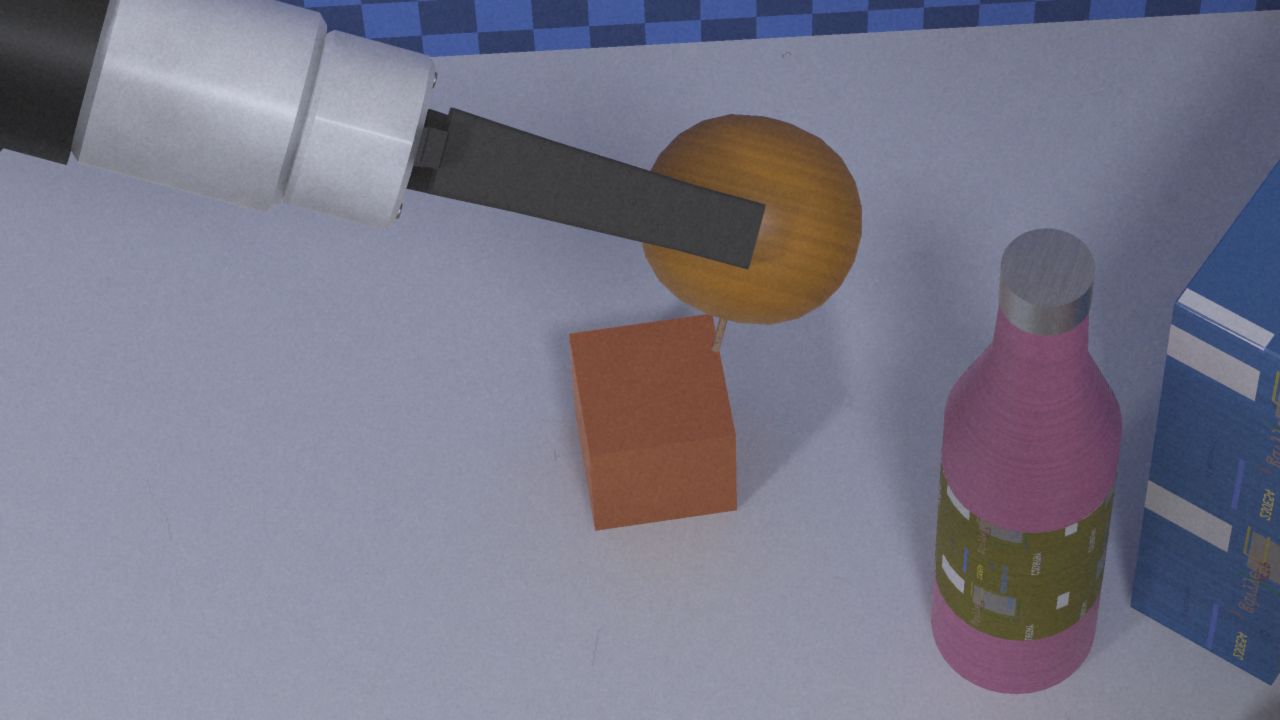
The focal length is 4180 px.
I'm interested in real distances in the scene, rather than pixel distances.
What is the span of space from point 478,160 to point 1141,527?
43.9cm

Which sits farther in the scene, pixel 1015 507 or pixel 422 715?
pixel 422 715

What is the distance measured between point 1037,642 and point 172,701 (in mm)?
313

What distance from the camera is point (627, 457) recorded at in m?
1.507

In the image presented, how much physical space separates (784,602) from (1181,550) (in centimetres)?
15.1

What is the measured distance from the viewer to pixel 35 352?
1.597m

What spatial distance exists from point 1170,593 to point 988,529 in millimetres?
113

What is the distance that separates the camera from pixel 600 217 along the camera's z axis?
47.15 inches

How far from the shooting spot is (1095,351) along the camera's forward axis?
1.584 meters

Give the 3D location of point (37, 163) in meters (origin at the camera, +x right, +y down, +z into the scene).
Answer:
(-0.237, -0.077, 1.645)

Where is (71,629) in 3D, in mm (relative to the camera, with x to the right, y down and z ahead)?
(-208, 99, 1531)

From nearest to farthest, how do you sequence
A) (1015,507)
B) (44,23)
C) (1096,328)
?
(44,23), (1015,507), (1096,328)

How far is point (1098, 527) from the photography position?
1.428m

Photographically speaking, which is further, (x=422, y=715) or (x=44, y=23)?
(x=422, y=715)

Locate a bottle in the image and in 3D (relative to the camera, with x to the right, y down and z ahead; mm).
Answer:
(1027, 480), at (129, 40, 1385)

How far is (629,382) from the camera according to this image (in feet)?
4.983

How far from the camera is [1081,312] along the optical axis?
1330 millimetres

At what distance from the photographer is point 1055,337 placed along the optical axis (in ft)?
4.383
